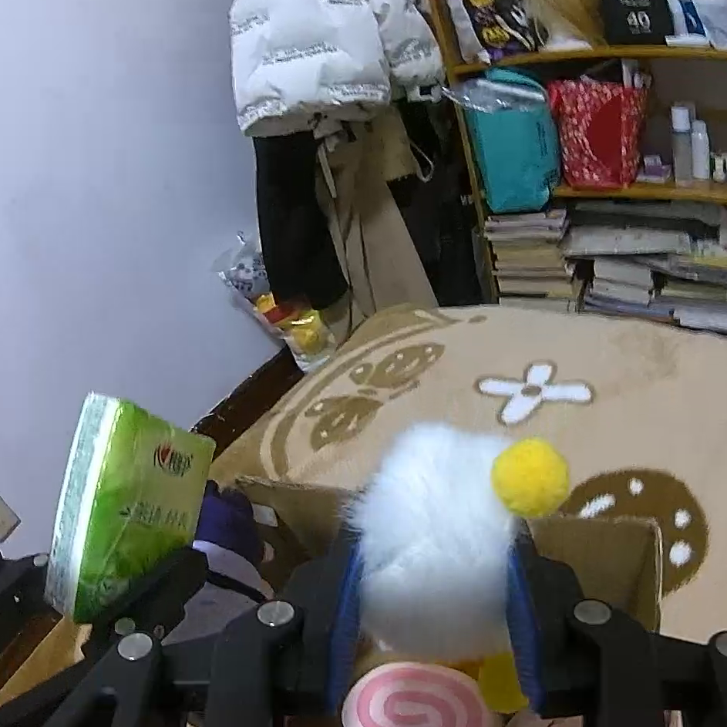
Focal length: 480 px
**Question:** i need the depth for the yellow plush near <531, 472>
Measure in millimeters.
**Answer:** 95 mm

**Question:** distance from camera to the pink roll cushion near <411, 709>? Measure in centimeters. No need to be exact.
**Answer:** 20 cm

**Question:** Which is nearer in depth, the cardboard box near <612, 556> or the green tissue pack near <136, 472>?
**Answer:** the green tissue pack

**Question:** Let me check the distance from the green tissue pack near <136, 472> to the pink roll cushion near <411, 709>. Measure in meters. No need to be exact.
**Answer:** 0.17 m

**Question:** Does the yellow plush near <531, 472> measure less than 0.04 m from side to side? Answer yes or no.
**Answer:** yes

